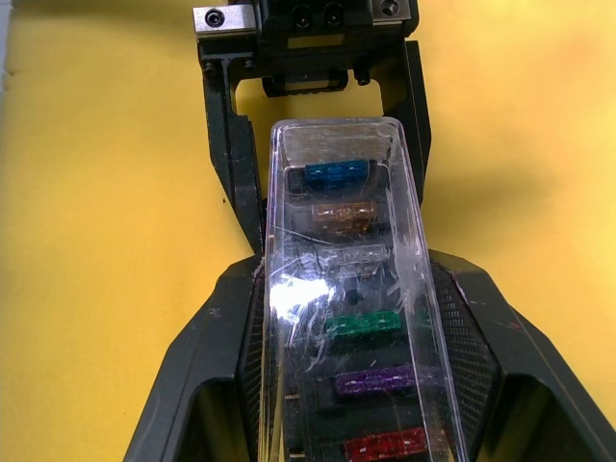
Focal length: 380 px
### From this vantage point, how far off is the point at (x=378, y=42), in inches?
5.0 inches.

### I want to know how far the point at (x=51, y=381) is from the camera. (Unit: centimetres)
11.7 centimetres.

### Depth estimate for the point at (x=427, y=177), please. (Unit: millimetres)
153 millimetres.

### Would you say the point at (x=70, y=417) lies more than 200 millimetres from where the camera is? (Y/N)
N.

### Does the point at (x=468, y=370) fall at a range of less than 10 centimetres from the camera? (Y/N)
Y.

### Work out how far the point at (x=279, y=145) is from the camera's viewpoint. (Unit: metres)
0.107 metres.

